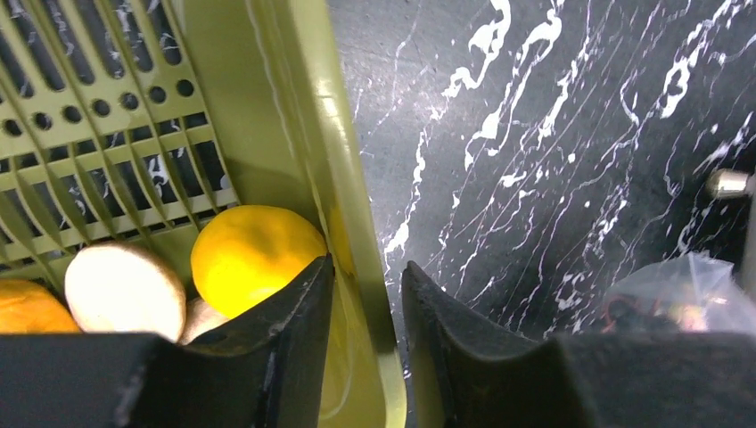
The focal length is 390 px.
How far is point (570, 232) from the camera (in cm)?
33.9
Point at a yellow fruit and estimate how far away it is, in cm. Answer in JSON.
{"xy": [258, 242], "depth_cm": 20.2}
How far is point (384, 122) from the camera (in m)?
0.271
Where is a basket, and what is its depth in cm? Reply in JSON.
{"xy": [174, 107], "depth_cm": 22.2}
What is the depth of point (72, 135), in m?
0.216
